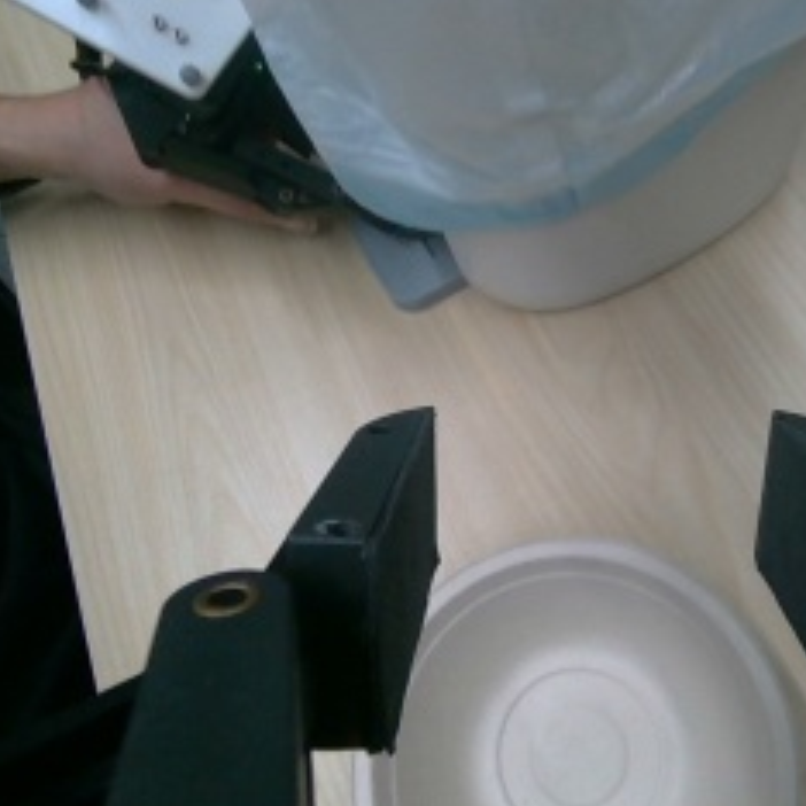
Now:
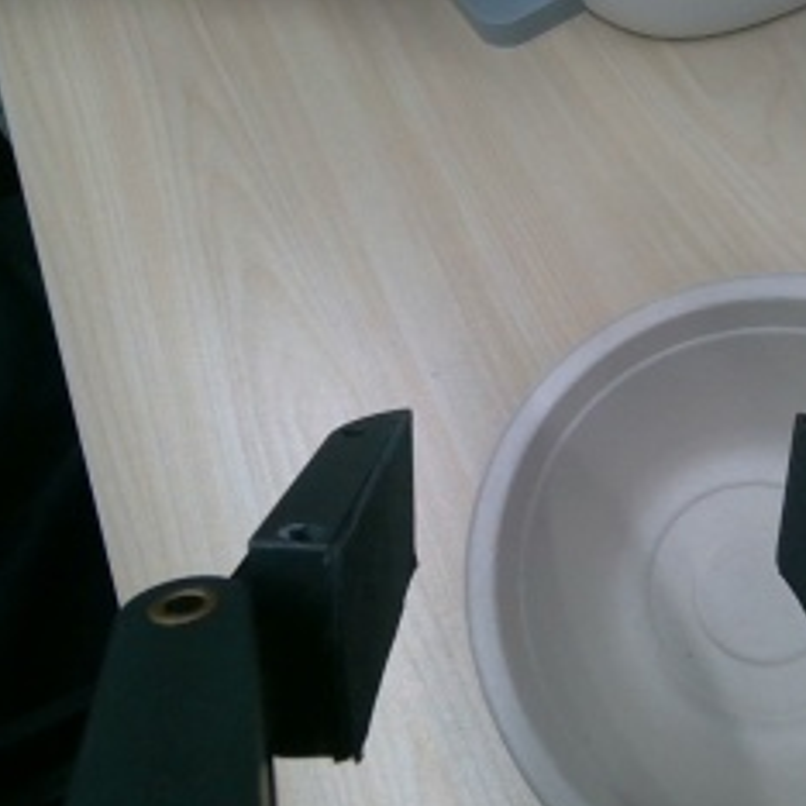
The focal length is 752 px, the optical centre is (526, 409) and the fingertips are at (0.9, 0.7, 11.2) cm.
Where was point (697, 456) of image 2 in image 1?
[537, 648]
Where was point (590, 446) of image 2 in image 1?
[460, 643]
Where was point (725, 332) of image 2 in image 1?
[567, 565]
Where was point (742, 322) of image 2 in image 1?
[580, 555]
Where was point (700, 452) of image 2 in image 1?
[540, 646]
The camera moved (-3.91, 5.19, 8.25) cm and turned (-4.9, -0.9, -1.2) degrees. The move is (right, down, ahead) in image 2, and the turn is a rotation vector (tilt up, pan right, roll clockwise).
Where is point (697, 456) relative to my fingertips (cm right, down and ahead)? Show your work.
In image 1: (537, 648)
Lens distortion: small
Corrected for the turn = (537, 648) rotated by (4.9, 0.9, 1.2) degrees = (544, 579)
Shift in x = 544 − 697 = -153 px
Pixels from centre = 544 − 526 = 18 px
Depth = (focal length × move right − pixels from centre × move ahead) / shift = (752 × (-3.91) − 18 × 8.25) / (-153) = (-2940.32 − 148.5) / (-153) = -3088.82 / (-153) = 20.2 cm
Right of the camera = (x − centre x) × depth / focal length = (697 − 526) × 20.2 / 752 = 4.6 cm
Down from the camera = (y − centre y) × depth / focal length = (456 − 409) × 20.2 / 752 = 1.3 cm
Offset = (right, down, depth) − fingertips = (4.6, 1.3, 20.2) − (0.9, 0.7, 11.2) = (3.7, 0.6, 9.0) cm
Would the fingertips close on that exact spot? no
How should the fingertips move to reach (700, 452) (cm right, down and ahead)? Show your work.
In image 1: (540, 646)
Lens distortion: small
Corrected for the turn = (540, 646) rotated by (4.9, 0.9, 1.2) degrees = (547, 577)
Shift in x = 547 − 700 = -153 px
Pixels from centre = 547 − 526 = 21 px
Depth = (focal length × move right − pixels from centre × move ahead) / shift = (752 × (-3.91) − 21 × 8.25) / (-153) = (-2940.32 − 173.25) / (-153) = -3113.57 / (-153) = 20.4 cm
Right of the camera = (x − centre x) × depth / focal length = (700 − 526) × 20.4 / 752 = 4.7 cm
Down from the camera = (y − centre y) × depth / focal length = (452 − 409) × 20.4 / 752 = 1.2 cm
Offset = (right, down, depth) − fingertips = (4.7, 1.2, 20.4) − (0.9, 0.7, 11.2) = (3.8, 0.5, 9.2) cm
Would the fingertips close on that exact spot? no
